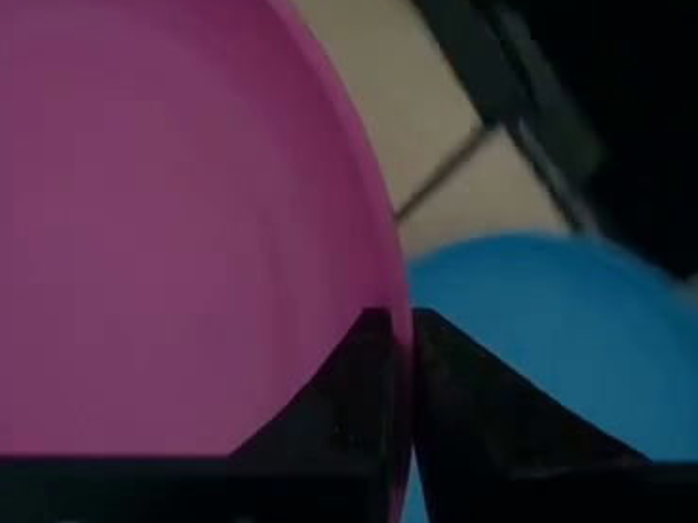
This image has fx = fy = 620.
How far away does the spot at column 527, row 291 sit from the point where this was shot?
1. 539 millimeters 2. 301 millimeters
2.
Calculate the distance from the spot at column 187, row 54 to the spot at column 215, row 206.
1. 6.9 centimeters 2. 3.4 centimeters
2.
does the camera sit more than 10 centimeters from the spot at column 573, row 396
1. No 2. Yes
2.
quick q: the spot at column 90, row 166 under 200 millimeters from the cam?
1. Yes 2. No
1.
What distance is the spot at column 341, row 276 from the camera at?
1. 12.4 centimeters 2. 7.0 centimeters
1.
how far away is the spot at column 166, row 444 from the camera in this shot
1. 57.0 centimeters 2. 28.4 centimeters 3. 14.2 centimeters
3.
